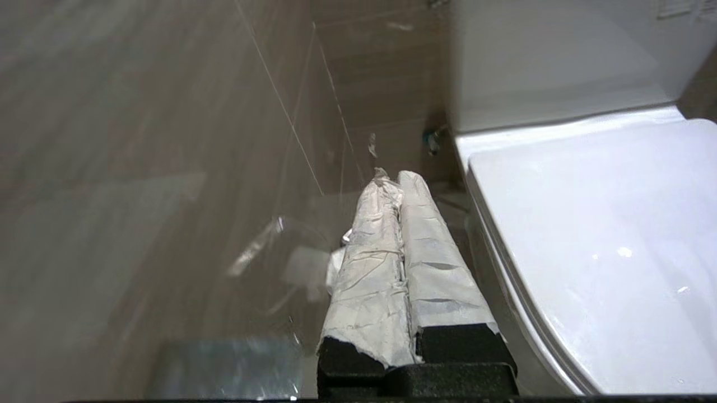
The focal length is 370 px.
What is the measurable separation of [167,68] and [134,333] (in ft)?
0.668

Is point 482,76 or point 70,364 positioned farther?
point 482,76

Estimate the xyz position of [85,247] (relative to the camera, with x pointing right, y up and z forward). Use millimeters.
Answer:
(-158, -25, 208)

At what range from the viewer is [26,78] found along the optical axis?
0.185 meters

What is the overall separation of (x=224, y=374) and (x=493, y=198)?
45.3cm

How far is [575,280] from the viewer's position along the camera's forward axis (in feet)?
1.584

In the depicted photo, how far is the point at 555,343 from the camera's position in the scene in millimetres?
452

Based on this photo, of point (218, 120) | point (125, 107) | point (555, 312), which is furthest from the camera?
point (555, 312)

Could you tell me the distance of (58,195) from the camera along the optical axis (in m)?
0.195

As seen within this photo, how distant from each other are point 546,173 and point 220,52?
504 millimetres

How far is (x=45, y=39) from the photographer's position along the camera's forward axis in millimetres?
197

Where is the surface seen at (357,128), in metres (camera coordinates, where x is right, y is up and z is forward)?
(-0.007, 0.217, 1.037)

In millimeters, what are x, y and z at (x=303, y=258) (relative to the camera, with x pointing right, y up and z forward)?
(-89, -85, 585)

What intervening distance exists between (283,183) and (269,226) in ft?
0.280

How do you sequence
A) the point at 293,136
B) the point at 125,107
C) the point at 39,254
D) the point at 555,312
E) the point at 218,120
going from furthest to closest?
the point at 293,136, the point at 555,312, the point at 218,120, the point at 125,107, the point at 39,254

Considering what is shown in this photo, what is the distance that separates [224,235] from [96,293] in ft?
0.492

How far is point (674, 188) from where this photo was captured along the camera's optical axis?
52.6cm

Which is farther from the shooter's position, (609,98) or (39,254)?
(609,98)

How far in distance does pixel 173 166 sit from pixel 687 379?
1.863 feet

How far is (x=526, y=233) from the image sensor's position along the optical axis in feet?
1.760

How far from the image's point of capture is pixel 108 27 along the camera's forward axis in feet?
0.787

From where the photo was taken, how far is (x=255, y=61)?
1.533 ft

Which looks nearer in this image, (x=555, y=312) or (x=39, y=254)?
(x=39, y=254)
